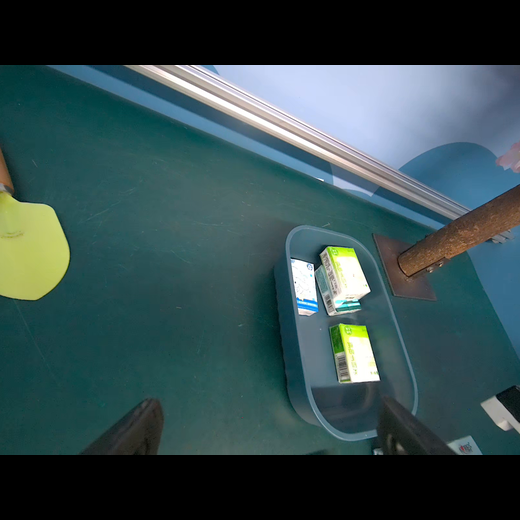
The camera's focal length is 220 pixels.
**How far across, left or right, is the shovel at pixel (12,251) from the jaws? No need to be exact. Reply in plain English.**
Roughly 24 cm to the left for the shovel at pixel (12,251).

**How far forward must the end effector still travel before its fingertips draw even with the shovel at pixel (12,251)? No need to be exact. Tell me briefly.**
Looks like 13 cm.

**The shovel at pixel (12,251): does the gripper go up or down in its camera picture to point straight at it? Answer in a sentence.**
Move up in the image.

